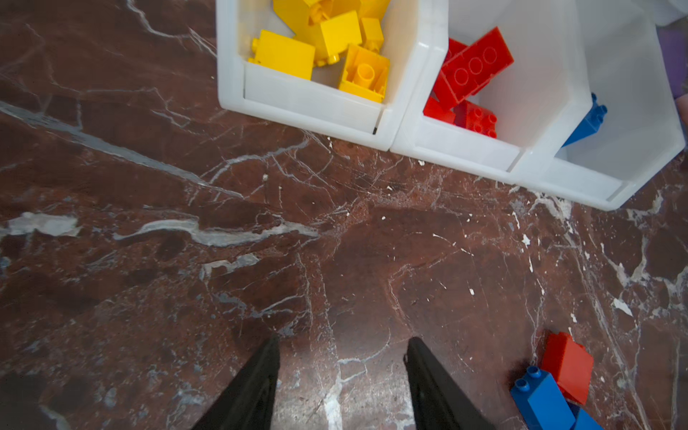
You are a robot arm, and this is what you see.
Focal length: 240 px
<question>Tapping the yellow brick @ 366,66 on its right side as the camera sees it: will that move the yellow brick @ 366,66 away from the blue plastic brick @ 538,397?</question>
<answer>yes</answer>
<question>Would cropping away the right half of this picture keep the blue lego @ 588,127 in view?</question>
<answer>no</answer>
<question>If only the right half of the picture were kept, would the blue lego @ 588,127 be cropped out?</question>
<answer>no</answer>
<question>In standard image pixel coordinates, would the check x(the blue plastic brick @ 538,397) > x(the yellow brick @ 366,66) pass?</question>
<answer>yes</answer>
